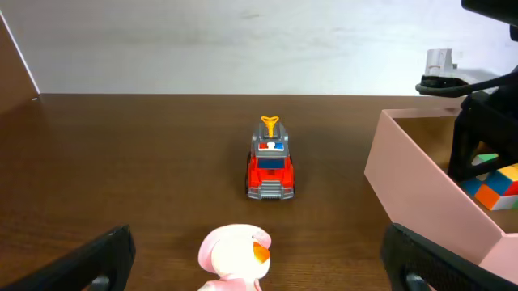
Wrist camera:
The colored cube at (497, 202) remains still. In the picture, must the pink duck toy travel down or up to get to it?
up
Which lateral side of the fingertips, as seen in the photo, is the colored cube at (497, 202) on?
right
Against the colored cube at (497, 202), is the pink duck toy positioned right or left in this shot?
left
